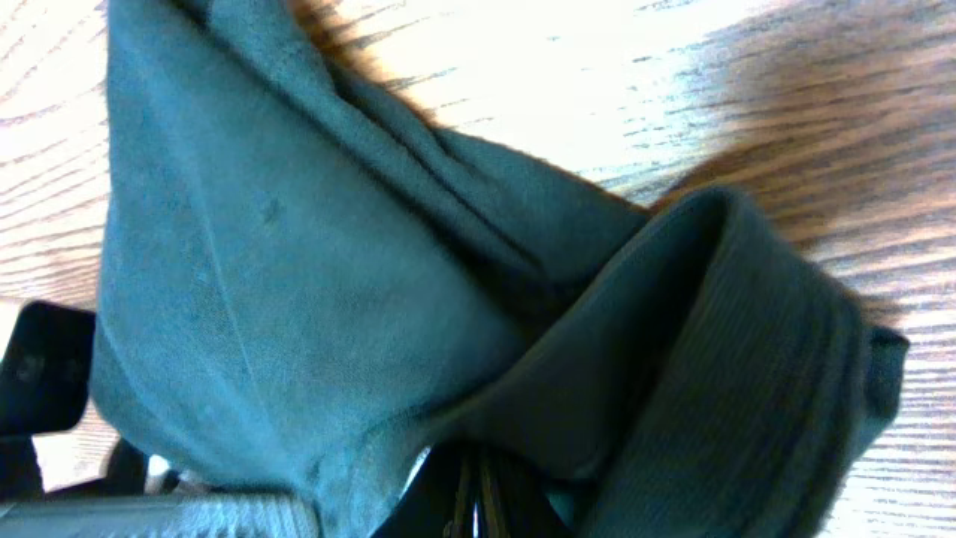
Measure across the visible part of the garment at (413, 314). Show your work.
Physical span ≈ 19.2 cm
Endpoints: (112, 190), (836, 489)
Span in pixels = √((836 - 112)² + (489 - 190)²) = 783 px
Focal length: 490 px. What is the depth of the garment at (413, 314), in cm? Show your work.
Distance from the camera = focal length × physical span / span in pixels = 490 × 19.2 / 783 = 12.0 cm
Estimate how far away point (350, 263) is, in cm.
11.4
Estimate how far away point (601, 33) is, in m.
0.089
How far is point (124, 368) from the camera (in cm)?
16.2
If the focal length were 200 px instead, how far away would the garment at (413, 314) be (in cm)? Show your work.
Distance from the camera = focal length × physical span / span in pixels = 200 × 19.2 / 783 = 4.9 cm
